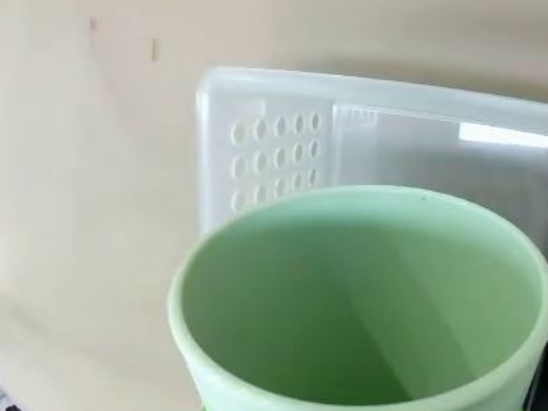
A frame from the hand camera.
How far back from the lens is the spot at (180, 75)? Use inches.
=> 10.2 inches.
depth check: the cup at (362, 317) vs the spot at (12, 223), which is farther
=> The spot at (12, 223).
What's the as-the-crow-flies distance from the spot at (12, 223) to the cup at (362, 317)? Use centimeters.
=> 38.2 centimeters.
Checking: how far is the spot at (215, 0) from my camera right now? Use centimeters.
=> 23.6 centimeters.
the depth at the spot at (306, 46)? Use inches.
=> 8.5 inches.
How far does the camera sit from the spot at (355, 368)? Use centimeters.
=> 13.7 centimeters.
